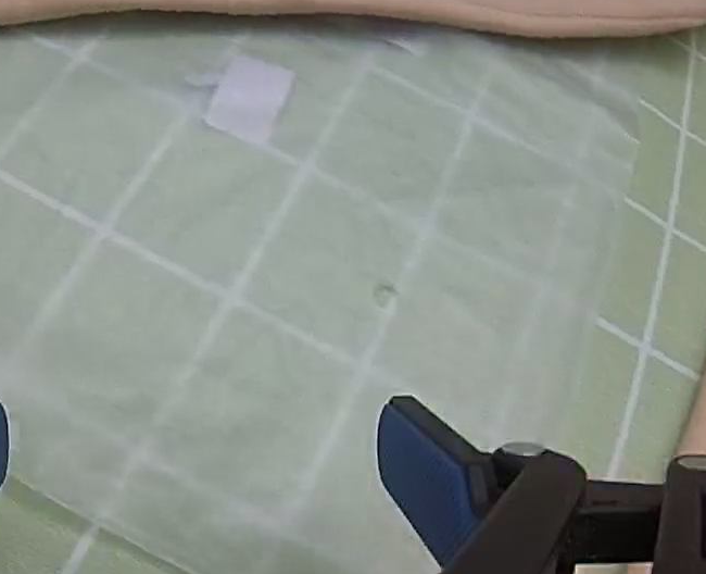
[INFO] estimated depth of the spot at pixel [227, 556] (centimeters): 18
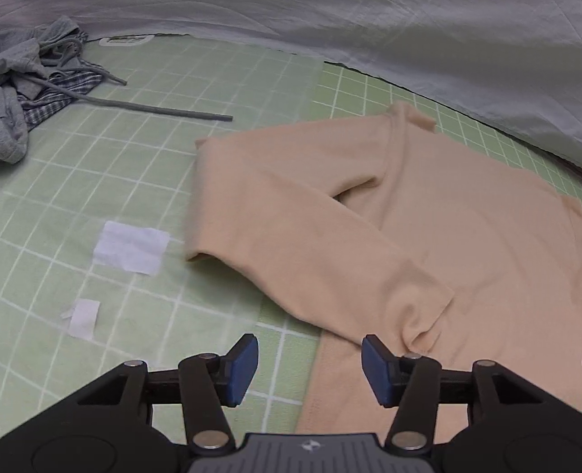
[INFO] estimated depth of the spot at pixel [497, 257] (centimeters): 30
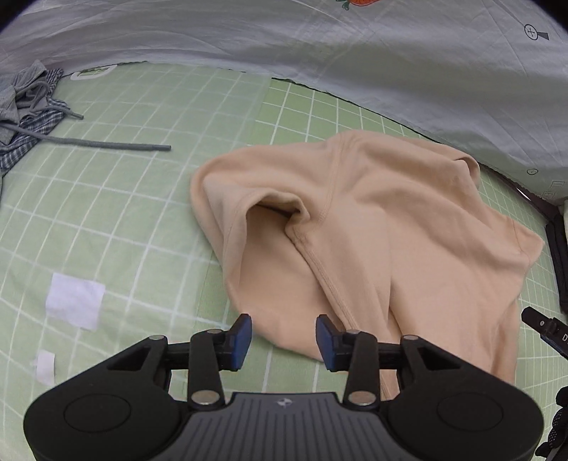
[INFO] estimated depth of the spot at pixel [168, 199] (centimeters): 22
